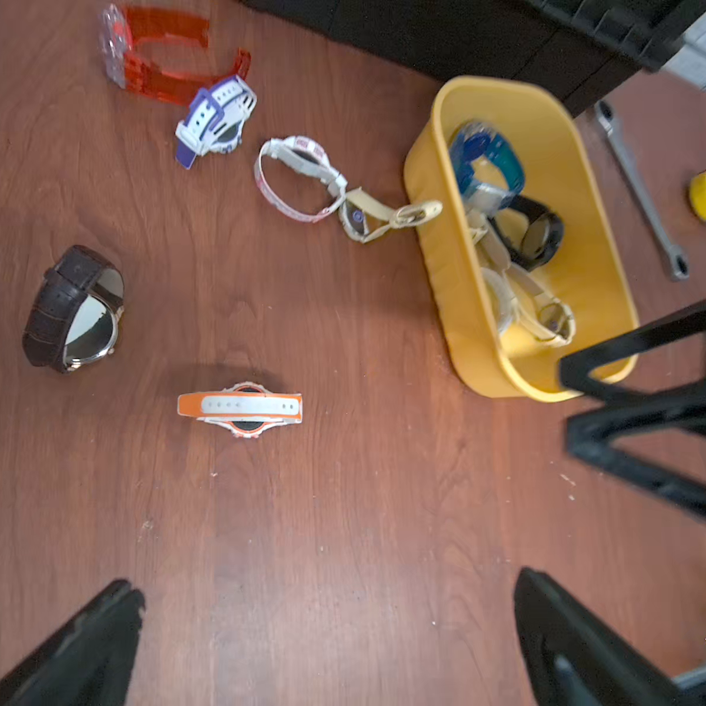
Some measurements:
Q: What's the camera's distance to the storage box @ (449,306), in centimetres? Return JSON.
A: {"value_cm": 31.7}
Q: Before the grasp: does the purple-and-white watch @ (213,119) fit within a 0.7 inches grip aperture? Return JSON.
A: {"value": false}
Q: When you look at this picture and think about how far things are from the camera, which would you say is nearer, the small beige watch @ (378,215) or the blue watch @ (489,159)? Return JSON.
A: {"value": "small beige watch"}
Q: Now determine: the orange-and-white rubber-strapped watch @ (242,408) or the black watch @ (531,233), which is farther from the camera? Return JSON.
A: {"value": "black watch"}
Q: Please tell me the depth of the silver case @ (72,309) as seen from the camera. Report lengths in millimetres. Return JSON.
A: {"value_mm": 190}
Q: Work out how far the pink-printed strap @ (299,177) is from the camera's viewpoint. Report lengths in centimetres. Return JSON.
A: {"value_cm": 31.4}
